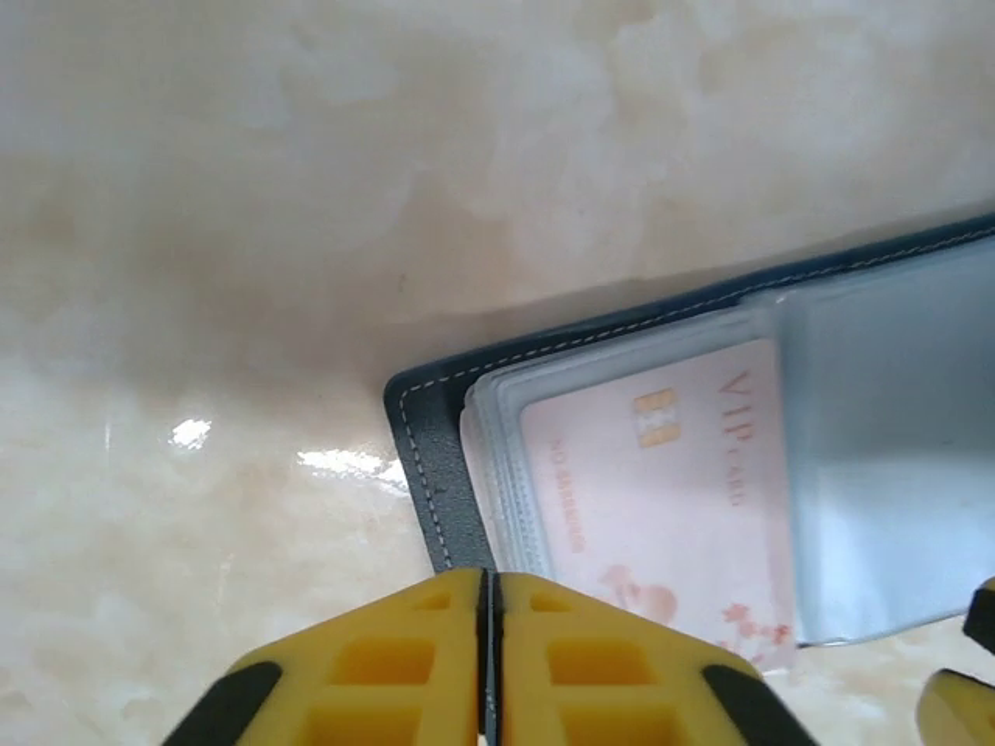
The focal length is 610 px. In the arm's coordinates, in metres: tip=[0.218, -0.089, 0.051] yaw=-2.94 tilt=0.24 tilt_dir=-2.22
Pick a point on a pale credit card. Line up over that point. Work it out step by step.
Pale credit card: pixel (658, 467)
Where the gripper would land: (458, 482)
Offset right in the image ≈ 0.040 m
Offset up in the image ≈ 0.005 m
Image right, in the arm's axes = (cos(yaw), sin(yaw)) = (cos(-2.94), sin(-2.94)) = (-0.980, -0.200)
Image up, in the arm's axes = (-sin(yaw), cos(yaw)) = (0.200, -0.980)
Move = offset right × image right + offset up × image up = 0.040 × (-0.980, -0.200) + 0.005 × (0.200, -0.980) = (-0.038, -0.013) m
New position = tip + move = (0.218, -0.089) + (-0.038, -0.013) = (0.180, -0.102) m
Distance to move = √((-0.038)² + (-0.013)²) = 0.040 m
Lined up before the move (within 0.02 m)? 0.040 ≥ 0.02, so no
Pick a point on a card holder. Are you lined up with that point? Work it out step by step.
Card holder: pixel (423, 397)
Where the gripper would land: (458, 482)
Offset right in the image ≈ -0.007 m
Offset up in the image ≈ 0.019 m
Image right, in the arm's axes = (cos(yaw), sin(yaw)) = (cos(-2.94), sin(-2.94)) = (-0.980, -0.200)
Image up, in the arm's axes = (-sin(yaw), cos(yaw)) = (0.200, -0.980)
Move = offset right × image right + offset up × image up = -0.007 × (-0.980, -0.200) + 0.019 × (0.200, -0.980) = (0.011, -0.017) m
New position = tip + move = (0.218, -0.089) + (0.011, -0.017) = (0.229, -0.106) m
Distance to move = √(0.011² + (-0.017)²) = 0.02025 m
Lined up (within 0.02 m)? 0.02025 ≥ 0.02, so no
